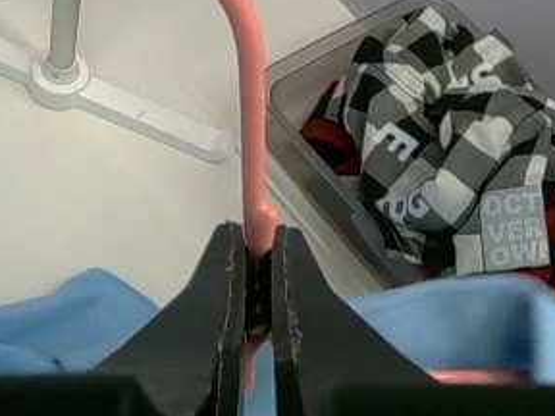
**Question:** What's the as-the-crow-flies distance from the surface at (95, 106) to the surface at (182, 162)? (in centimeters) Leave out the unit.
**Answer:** 10.1

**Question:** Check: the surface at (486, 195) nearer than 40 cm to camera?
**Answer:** no

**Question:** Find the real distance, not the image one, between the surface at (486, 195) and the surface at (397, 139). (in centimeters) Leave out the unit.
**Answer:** 12.5

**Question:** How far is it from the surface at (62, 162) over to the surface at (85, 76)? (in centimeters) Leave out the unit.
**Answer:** 9.2

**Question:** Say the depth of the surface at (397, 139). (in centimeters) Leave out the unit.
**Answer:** 70.4

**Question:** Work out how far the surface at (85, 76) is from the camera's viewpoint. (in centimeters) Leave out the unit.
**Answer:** 73.2

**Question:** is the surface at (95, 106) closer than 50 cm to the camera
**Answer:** no

